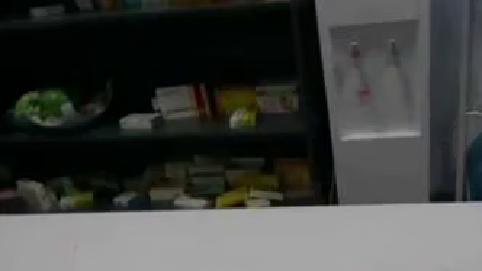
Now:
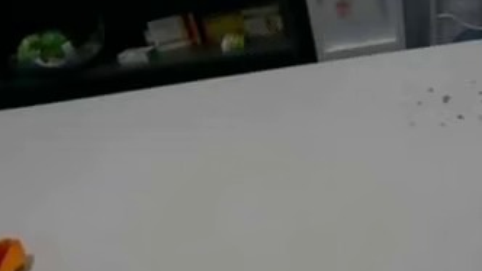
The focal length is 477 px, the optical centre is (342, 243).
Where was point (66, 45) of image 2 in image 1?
[65, 106]
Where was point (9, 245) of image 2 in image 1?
out of view
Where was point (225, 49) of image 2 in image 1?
[233, 126]
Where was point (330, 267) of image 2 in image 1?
out of view
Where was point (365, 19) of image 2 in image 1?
[387, 110]
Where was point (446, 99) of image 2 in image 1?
out of view
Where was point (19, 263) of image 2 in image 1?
out of view
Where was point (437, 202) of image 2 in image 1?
out of view
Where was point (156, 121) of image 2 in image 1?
out of view
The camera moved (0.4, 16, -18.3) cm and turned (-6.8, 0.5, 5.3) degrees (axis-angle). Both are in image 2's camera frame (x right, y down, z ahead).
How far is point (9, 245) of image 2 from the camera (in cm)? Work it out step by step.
In image 1: out of view, so can't triangulate
Depth ~ 42.2 cm
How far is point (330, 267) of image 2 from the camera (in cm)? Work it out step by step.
In image 1: out of view, so can't triangulate
Depth ~ 36.3 cm
